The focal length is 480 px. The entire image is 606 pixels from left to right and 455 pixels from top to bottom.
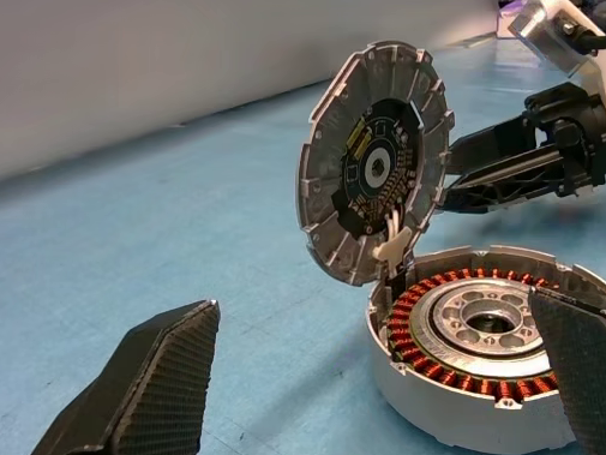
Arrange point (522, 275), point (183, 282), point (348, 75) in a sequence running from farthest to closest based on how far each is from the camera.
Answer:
1. point (183, 282)
2. point (522, 275)
3. point (348, 75)

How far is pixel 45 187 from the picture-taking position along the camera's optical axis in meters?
0.440

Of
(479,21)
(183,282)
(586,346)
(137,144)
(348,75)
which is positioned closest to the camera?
(586,346)

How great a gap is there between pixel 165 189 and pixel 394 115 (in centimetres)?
28.4

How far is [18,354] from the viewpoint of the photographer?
22.5 cm

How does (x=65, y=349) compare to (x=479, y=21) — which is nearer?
(x=65, y=349)

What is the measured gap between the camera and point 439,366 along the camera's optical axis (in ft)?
0.483

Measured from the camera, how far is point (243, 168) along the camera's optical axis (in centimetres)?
43.1

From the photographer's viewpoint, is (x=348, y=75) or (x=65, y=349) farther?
(x=65, y=349)

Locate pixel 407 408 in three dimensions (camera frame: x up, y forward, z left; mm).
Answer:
(-58, 147, -33)

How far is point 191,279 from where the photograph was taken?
0.265 metres

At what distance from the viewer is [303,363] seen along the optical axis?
0.193 meters

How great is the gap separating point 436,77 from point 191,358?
5.30 inches

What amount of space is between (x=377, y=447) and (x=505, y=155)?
214mm

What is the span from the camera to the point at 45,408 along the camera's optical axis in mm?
189

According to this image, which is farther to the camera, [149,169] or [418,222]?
[149,169]

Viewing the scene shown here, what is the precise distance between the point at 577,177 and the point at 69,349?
27.0cm

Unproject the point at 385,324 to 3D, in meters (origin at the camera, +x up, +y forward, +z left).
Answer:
(-0.038, 0.182, -0.032)

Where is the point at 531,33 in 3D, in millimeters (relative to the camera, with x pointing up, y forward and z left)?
(98, 235, -115)

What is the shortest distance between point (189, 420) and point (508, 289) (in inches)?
5.27

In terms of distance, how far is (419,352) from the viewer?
15.6 centimetres

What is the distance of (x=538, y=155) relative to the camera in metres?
0.247

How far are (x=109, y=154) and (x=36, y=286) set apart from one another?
25.4 cm
